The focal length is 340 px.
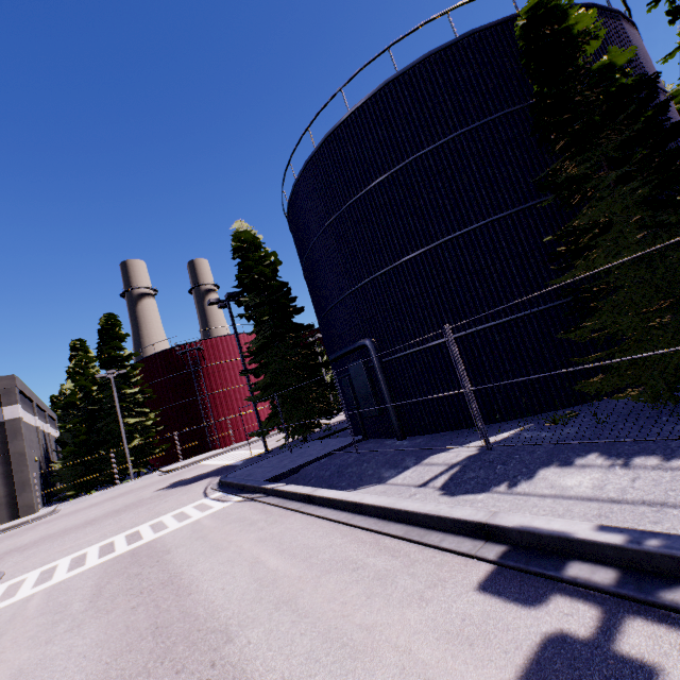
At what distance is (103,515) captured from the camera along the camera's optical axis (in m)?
16.6

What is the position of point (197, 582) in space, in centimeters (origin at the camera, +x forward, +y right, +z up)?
(606, -255, -433)

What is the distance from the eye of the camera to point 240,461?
70.4 feet

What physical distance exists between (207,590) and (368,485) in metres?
4.77

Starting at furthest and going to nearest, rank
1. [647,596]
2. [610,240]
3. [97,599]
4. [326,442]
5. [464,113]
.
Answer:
[326,442], [464,113], [610,240], [97,599], [647,596]

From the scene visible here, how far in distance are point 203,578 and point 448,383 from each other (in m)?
8.46

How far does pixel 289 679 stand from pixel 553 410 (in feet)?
31.1

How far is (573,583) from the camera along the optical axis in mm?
3391

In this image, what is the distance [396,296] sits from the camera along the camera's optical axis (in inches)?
483

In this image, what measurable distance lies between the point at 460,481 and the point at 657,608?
15.1 ft

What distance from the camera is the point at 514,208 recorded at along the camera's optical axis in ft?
34.3

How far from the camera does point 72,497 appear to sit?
29891 mm

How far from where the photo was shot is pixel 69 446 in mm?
32812

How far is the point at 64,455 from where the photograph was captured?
1218 inches

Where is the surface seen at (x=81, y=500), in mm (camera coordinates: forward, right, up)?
(26719, -20331, -12650)

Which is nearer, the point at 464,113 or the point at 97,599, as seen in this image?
the point at 97,599

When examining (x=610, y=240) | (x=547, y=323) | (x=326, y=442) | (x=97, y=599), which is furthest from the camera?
(x=326, y=442)

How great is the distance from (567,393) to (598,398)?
0.71 metres

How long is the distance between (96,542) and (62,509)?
19.7 m

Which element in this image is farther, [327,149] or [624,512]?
[327,149]

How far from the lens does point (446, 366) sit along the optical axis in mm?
11297

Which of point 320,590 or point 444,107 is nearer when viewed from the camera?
point 320,590

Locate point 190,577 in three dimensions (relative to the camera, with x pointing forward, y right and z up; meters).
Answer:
(6.37, -2.80, -4.45)
